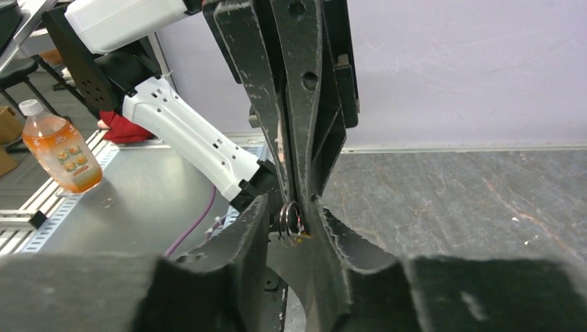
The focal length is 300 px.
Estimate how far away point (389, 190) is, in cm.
58.1
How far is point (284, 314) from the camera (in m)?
0.425
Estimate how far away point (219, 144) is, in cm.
41.5
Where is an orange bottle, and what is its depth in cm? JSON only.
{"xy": [55, 144], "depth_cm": 55.8}
